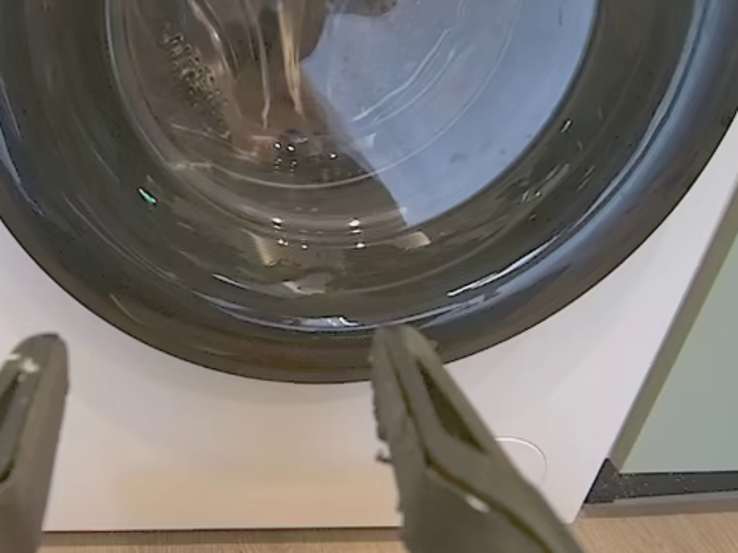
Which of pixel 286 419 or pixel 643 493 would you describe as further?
pixel 643 493

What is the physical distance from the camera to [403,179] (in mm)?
545

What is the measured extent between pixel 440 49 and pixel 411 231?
123 mm

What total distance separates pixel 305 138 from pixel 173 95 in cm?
9.5

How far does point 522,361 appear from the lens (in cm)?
64.9

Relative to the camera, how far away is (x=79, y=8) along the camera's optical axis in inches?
16.40

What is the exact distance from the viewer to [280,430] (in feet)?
2.073

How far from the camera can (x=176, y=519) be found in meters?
0.669

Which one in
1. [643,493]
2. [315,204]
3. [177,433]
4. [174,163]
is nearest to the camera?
[174,163]

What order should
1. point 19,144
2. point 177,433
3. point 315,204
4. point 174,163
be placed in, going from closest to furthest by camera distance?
point 19,144
point 174,163
point 315,204
point 177,433

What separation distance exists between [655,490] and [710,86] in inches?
18.01

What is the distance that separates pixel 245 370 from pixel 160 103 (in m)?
0.196

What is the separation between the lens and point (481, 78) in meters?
0.520

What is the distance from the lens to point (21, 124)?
1.391 ft

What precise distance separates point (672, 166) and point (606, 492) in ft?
1.313

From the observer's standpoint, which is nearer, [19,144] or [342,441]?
[19,144]

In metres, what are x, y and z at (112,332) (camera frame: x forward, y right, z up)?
(0.541, -0.185, -0.041)

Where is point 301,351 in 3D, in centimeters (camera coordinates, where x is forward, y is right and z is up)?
(54.9, -4.9, -5.3)

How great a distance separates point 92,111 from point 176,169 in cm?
7.0

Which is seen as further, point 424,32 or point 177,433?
point 177,433

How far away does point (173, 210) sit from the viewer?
50.1 cm

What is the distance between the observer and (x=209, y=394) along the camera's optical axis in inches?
23.34

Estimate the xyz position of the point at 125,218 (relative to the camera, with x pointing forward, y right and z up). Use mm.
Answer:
(483, -157, 37)
